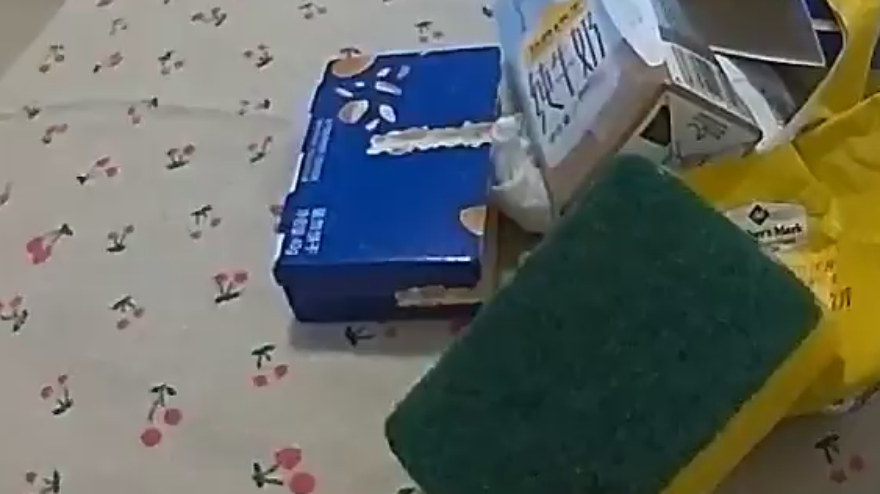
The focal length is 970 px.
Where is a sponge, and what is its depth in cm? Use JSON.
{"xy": [644, 346], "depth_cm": 18.8}
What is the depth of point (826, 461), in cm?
22.6
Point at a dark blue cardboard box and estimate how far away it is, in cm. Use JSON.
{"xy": [385, 204], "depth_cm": 25.9}
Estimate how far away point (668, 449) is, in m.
0.179
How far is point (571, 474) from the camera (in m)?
0.185
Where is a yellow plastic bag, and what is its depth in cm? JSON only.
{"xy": [879, 197], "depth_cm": 21.1}
